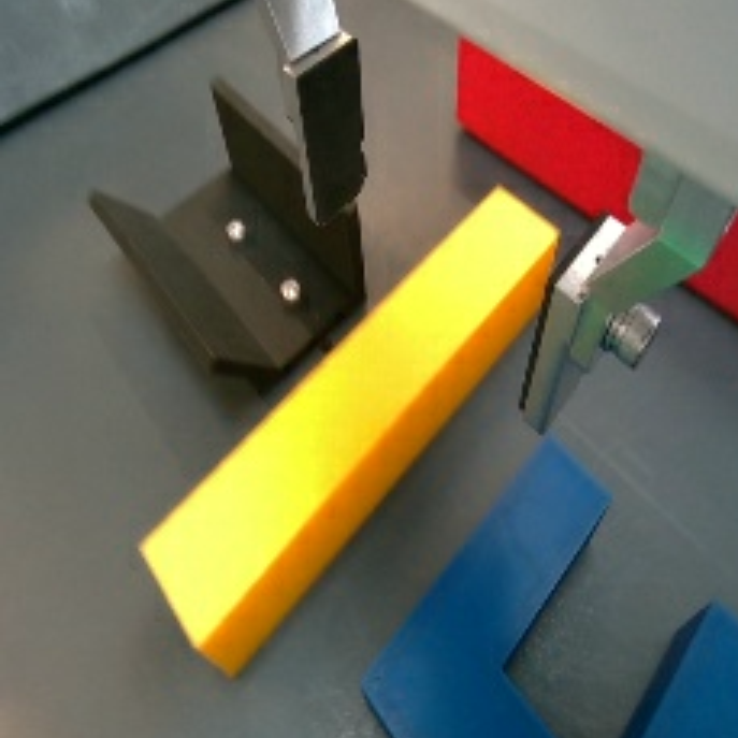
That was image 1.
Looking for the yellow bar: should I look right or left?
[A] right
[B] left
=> [B]
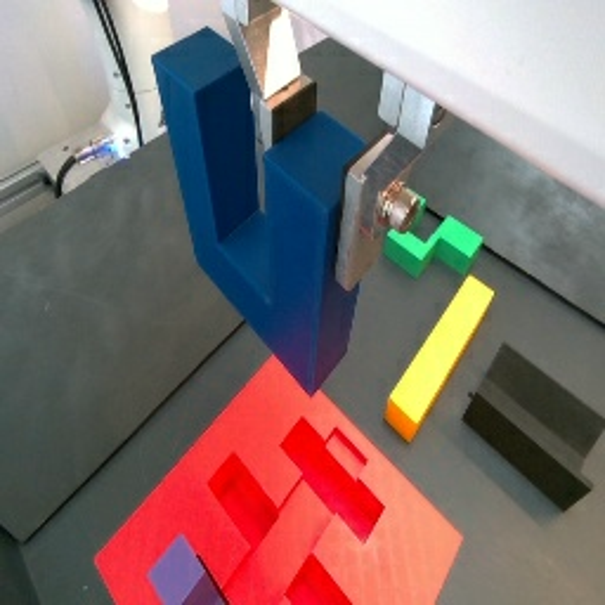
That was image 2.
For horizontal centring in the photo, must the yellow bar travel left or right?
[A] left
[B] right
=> [A]
